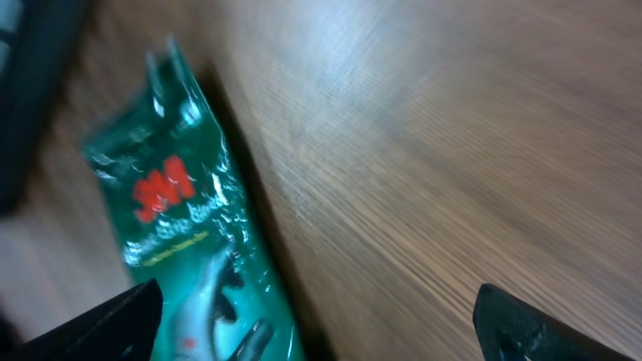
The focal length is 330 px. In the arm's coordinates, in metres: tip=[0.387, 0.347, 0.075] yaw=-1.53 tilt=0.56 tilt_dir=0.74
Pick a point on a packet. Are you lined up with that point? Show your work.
Packet: at (162, 159)
Going straight down, the gripper lands at: (380, 242)
Error right in the image ≈ -0.148 m
Error up in the image ≈ 0.047 m
Image right, in the arm's axes = (cos(yaw), sin(yaw)) = (cos(-1.53), sin(-1.53)) = (0.041, -0.999)
Image up, in the arm's axes = (-sin(yaw), cos(yaw)) = (0.999, 0.041)
Move = error right * image right + error up * image up = -0.148 * (0.041, -0.999) + 0.047 * (0.999, 0.041) = (0.041, 0.150) m
Goal = tip + move = (0.387, 0.347) + (0.041, 0.150) = (0.428, 0.497) m
Length of the move = sqrt(0.041^2 + 0.150^2) = 0.156 m
Lined up (within 0.02 m)? 0.156 >= 0.02, so no
